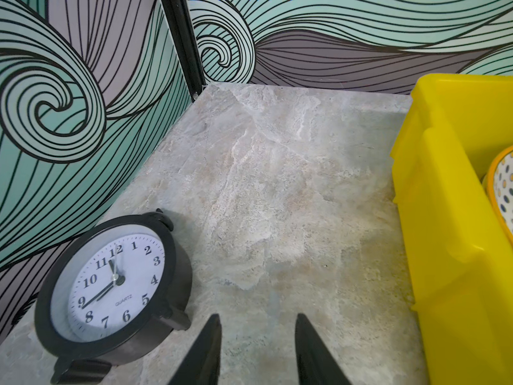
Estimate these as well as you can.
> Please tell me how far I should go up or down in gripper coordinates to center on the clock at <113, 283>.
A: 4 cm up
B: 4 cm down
B
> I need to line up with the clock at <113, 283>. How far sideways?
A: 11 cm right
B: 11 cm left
B
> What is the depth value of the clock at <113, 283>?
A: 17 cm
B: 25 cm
A
